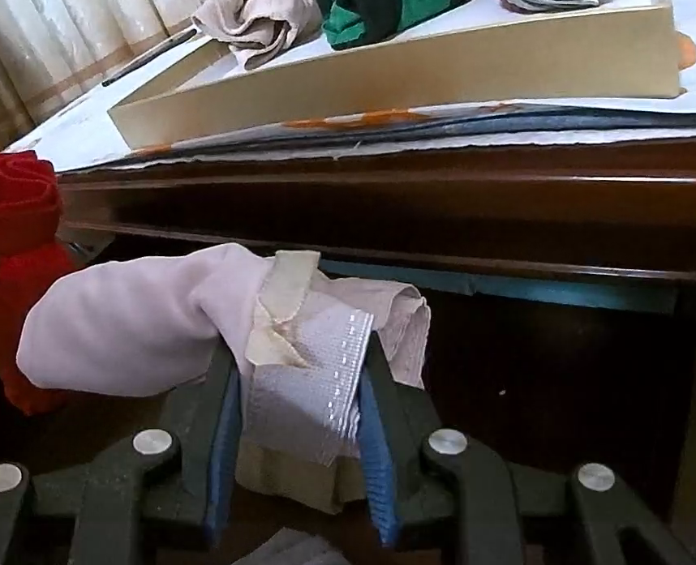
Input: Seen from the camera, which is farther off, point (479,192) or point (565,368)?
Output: point (565,368)
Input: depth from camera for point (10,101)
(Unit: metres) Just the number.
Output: 1.298
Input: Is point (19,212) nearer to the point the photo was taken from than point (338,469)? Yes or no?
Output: Yes.
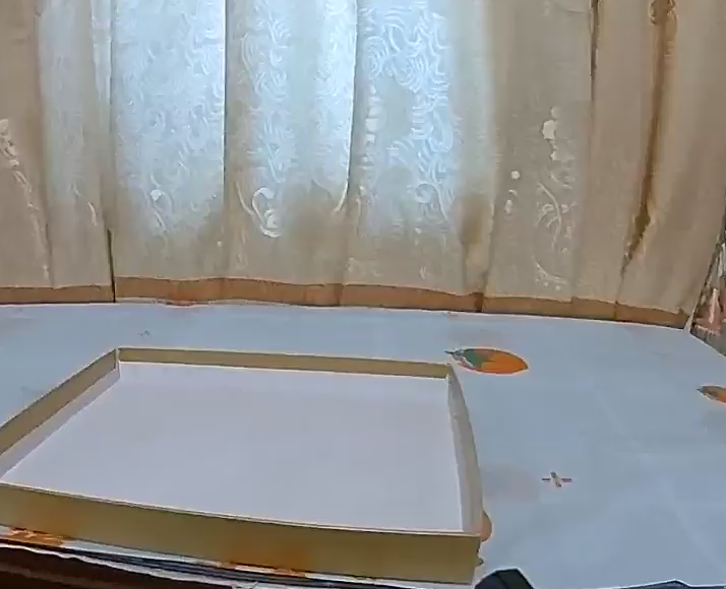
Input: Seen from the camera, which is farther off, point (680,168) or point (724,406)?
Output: point (680,168)
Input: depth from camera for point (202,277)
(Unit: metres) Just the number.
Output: 0.837
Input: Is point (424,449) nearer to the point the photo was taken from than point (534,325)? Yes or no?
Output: Yes.
